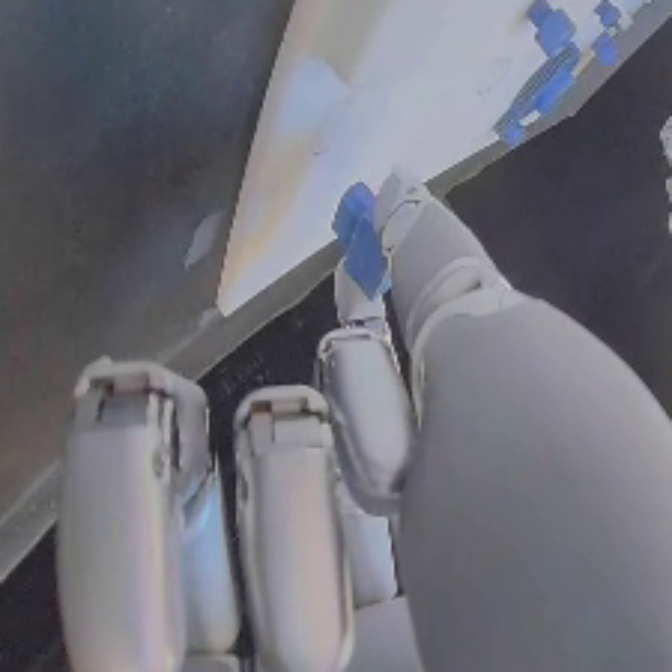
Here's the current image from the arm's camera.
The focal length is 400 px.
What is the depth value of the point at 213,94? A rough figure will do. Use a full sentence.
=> The distance between the lens and the point at 213,94 is 8 centimeters.
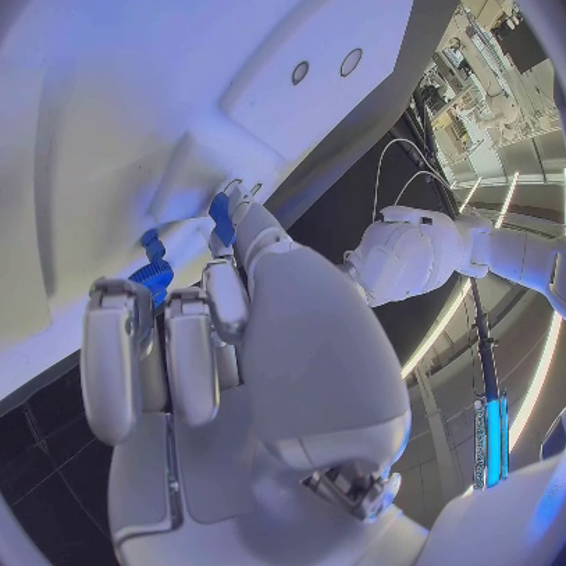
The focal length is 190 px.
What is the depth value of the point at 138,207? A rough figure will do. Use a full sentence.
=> The distance between the lens and the point at 138,207 is 8 centimeters.
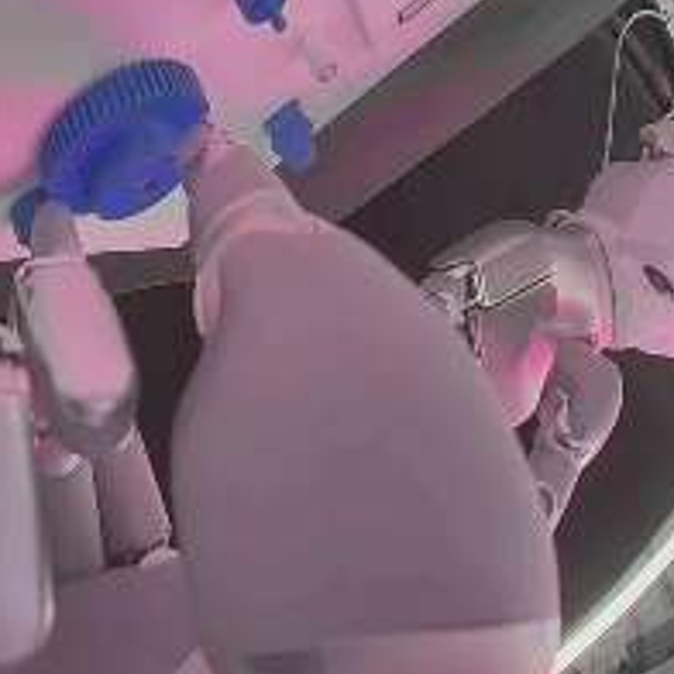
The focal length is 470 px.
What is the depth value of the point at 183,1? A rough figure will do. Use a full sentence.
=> The distance between the lens and the point at 183,1 is 11 centimeters.
